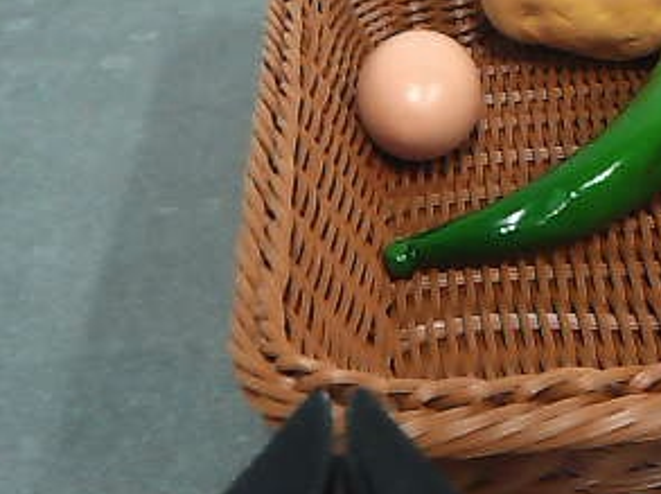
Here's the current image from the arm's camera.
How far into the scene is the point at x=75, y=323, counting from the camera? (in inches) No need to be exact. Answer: 13
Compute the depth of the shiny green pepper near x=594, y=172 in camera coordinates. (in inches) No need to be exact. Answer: 12
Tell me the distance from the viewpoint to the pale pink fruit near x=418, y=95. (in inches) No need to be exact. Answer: 13
